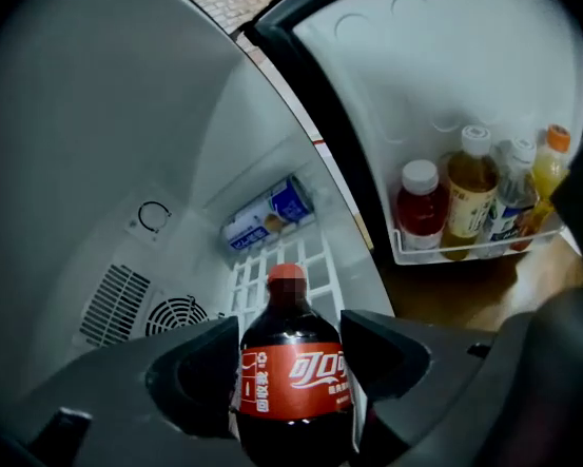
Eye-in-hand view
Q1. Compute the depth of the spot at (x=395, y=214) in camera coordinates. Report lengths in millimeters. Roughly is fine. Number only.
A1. 208

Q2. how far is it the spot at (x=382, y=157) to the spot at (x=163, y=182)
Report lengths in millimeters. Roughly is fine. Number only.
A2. 315

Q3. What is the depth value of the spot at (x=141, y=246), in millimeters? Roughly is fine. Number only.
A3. 156

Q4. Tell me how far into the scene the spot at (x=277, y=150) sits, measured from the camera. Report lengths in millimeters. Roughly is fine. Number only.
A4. 201

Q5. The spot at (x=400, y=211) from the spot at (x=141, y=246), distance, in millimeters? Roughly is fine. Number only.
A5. 342

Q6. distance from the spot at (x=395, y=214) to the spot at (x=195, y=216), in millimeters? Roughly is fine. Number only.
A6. 317

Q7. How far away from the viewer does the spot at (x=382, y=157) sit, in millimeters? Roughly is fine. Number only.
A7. 181

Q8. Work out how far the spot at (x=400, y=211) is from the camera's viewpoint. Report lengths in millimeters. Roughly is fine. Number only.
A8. 192

